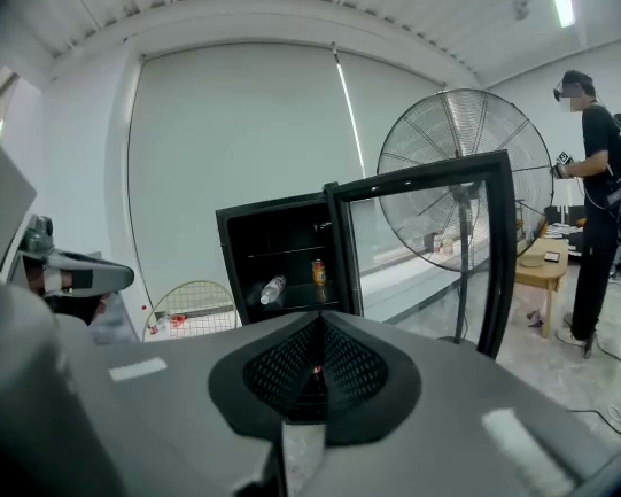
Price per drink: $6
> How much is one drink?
$6 per drink
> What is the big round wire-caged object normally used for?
It is normally used to move air and cool a room.
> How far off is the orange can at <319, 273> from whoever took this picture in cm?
76.0 cm
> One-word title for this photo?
Robotics
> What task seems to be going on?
Reaching for drinks in a small fridge
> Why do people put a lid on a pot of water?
A lid keeps the heat in so the water boils faster.
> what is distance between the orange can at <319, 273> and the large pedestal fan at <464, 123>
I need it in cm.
91.1 cm
